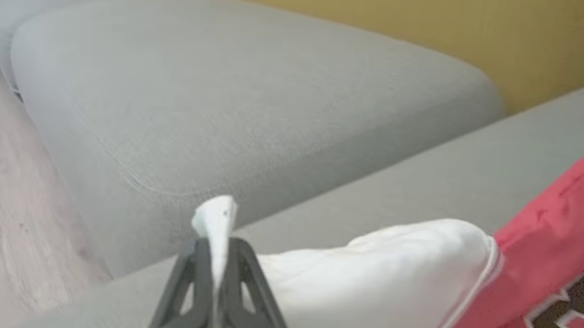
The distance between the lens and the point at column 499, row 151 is 456 mm.
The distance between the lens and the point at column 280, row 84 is 644 mm.
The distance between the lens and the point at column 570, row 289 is 278 mm.
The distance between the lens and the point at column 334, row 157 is 561 mm.
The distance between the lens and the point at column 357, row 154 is 577 mm.
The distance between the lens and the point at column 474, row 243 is 167 mm.
